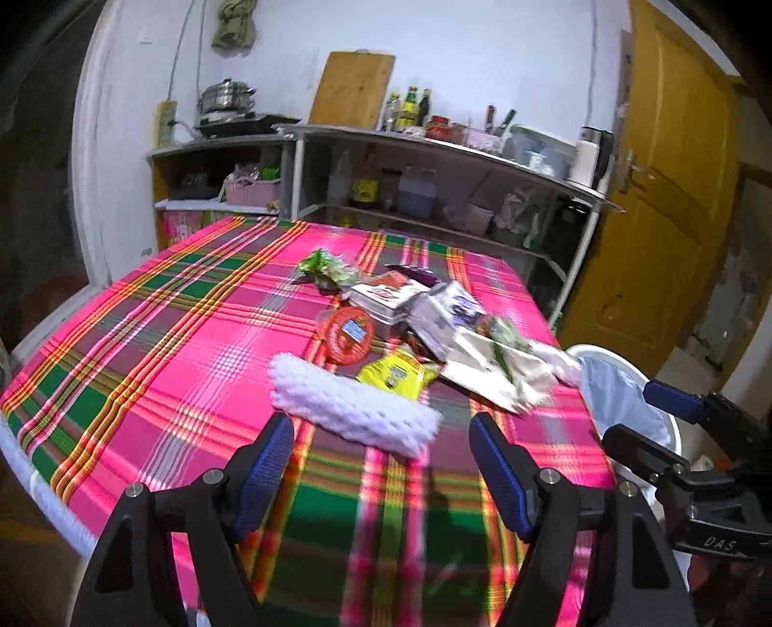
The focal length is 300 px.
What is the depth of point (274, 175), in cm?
85.9
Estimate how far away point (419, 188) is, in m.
1.089
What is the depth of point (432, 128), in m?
0.991
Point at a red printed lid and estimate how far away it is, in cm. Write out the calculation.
Location: (350, 333)
Endpoints: (348, 306), (348, 364)
Apparent size = 364 - 306 = 58 px
True size ≈ 4.7 cm
Distance from the camera = focal length · true size / apparent size = 300 · 4.7 / 58 = 24.3 cm
